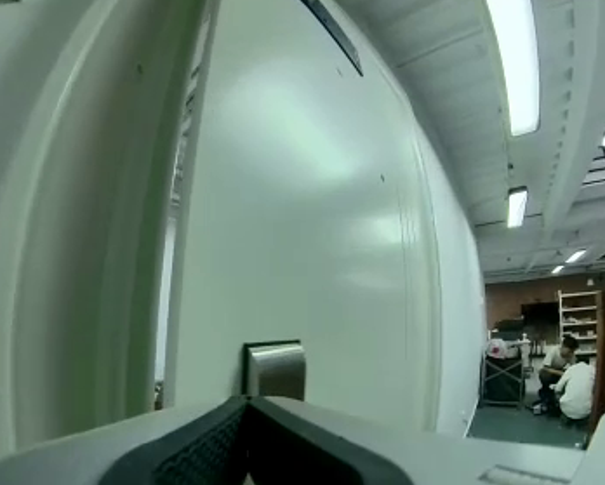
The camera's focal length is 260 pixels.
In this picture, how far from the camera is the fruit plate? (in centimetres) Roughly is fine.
Fruit plate not visible.
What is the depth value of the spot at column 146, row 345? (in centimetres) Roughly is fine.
About 14 centimetres.
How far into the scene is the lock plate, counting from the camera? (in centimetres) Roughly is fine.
About 18 centimetres.
